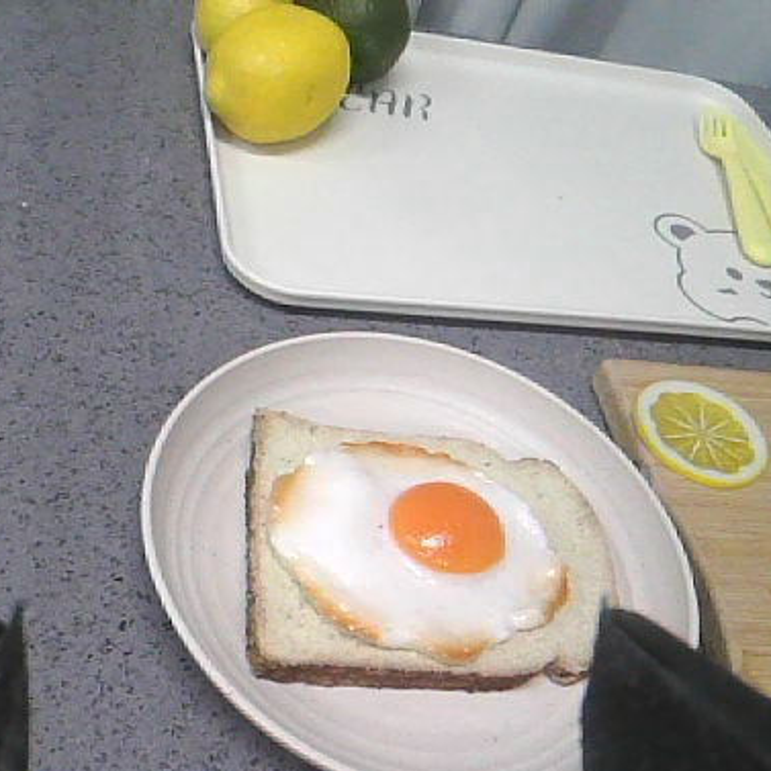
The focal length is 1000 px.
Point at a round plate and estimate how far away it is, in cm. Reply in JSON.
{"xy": [191, 512], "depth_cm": 35.6}
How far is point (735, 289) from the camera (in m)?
0.542
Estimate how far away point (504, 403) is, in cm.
41.3
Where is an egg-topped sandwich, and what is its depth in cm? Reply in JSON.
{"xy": [422, 551], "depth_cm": 34.3}
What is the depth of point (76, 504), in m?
0.357
